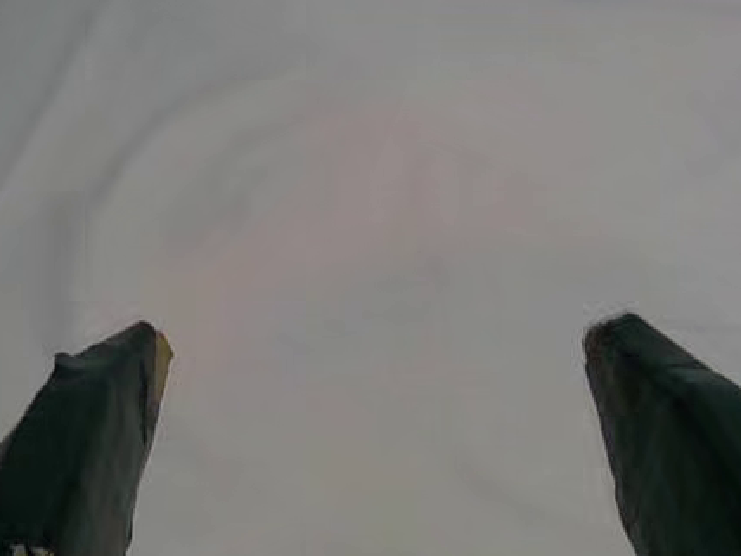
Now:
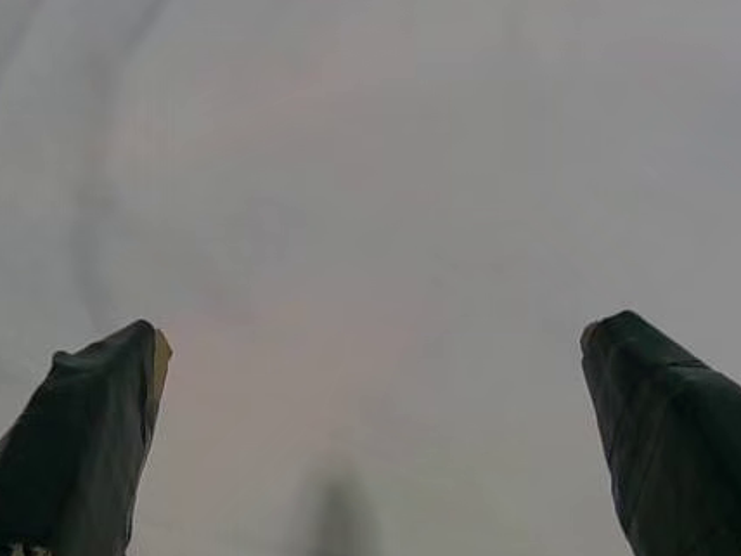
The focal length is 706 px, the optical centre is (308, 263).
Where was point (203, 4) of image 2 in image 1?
[163, 160]
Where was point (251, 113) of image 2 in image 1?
[203, 260]
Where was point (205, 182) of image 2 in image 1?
[162, 321]
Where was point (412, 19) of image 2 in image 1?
[341, 178]
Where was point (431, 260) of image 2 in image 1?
[352, 391]
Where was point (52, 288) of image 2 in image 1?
hidden
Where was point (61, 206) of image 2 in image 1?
[36, 342]
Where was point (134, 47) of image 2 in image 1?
[102, 198]
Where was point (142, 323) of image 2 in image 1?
on the gripper
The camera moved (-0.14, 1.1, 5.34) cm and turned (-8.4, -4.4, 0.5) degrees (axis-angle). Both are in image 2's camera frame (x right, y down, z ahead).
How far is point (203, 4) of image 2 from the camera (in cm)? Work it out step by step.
In image 1: (163, 160)
Lens distortion: small
Without the rotation = (163, 160) rotated by (8.4, 4.4, -0.5) degrees = (214, 54)
Disparity in y = 54 - 4 = 50 px
Pixels from centre = 54 - 263 = -209 px
Depth = (focal length * move down - pixels from centre * move ahead) / disparity = (706 * 1.1 - (-209) * 5.34) / 50 = (776.6 - (-1116.06)) / 50 = 1892.66 / 50 = 37.9 cm
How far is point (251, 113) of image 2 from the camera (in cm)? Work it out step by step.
In image 1: (203, 260)
Lens distortion: small
Without the rotation = (203, 260) rotated by (8.4, 4.4, -0.5) degrees = (257, 157)
Disparity in y = 157 - 113 = 44 px
Pixels from centre = 157 - 263 = -106 px
Depth = (focal length * move down - pixels from centre * move ahead) / disparity = (706 * 1.1 - (-106) * 5.34) / 44 = (776.6 - (-566.04)) / 44 = 1342.64 / 44 = 30.5 cm
